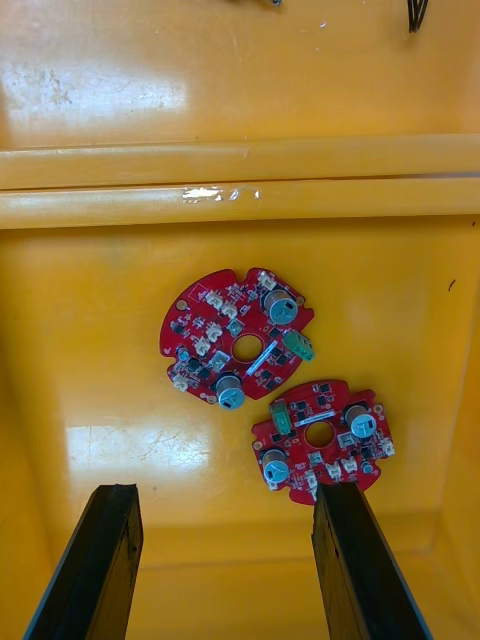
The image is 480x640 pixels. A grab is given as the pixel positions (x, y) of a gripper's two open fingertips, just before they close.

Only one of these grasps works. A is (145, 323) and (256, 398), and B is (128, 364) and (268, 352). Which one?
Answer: A

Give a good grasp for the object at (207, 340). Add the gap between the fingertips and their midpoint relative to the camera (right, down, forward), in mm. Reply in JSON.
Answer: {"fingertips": [[184, 394], [310, 330]], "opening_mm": 90, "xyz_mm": [10, 33, 247]}

